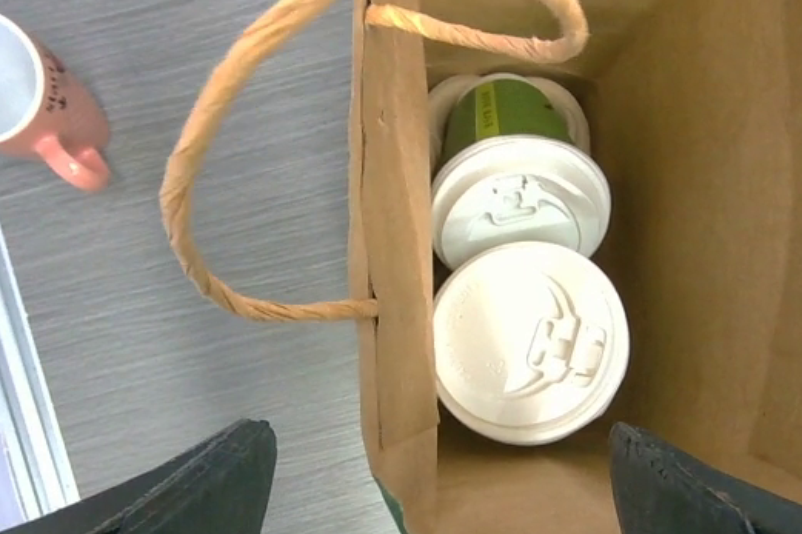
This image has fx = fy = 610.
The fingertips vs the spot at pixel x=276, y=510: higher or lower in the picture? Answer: higher
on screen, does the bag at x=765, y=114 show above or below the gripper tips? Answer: above
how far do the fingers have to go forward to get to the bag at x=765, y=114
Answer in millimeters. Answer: 109
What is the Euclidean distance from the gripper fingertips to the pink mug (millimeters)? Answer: 343
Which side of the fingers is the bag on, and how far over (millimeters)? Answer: 109 to the right
